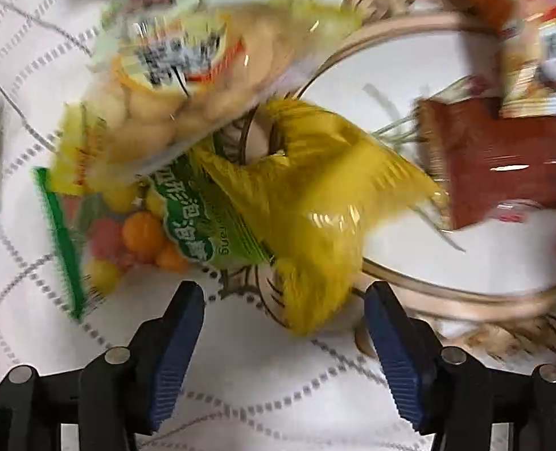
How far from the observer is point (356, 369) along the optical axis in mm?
134

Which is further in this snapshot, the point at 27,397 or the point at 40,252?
the point at 40,252

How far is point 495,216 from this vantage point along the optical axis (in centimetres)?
12.9

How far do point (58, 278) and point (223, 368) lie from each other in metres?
0.09

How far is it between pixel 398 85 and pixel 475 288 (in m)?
0.09

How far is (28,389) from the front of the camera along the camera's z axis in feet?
0.18

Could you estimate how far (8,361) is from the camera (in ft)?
0.46

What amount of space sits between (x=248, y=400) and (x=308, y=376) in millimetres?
28

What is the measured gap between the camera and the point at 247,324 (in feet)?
0.46

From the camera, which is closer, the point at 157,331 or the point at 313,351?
the point at 157,331

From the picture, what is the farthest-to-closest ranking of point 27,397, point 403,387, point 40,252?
point 40,252 > point 403,387 > point 27,397

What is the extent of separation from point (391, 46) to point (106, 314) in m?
0.18

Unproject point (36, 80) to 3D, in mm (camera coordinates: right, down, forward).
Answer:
(-147, -84, 163)

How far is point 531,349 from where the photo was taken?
0.406ft

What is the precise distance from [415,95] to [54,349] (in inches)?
8.09

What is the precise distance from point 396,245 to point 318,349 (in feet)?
0.17

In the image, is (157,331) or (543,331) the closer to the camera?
(157,331)

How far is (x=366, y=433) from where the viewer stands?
0.439ft

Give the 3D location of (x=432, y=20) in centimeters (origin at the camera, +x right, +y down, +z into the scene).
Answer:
(7.4, -9.6, 13.4)

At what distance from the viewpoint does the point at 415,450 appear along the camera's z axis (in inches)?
5.21

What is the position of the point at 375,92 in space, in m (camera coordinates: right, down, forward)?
(0.042, -0.057, 0.139)

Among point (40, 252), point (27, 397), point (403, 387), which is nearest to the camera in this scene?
point (27, 397)

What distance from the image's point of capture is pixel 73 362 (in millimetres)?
138
